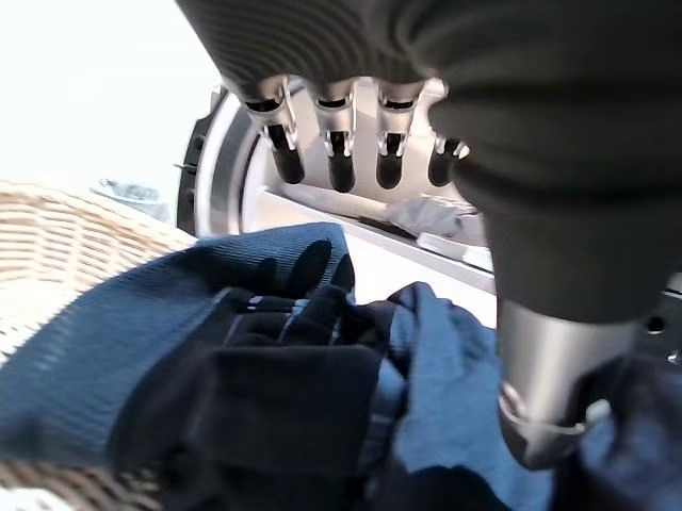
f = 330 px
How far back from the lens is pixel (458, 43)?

approx. 5.0 cm

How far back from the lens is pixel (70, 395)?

approx. 11.5 cm

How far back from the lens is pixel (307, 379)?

approx. 11.7 cm

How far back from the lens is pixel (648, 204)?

approx. 4.9 cm

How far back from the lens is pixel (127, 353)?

approx. 12.8 cm

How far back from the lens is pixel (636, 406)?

approx. 13.4 cm

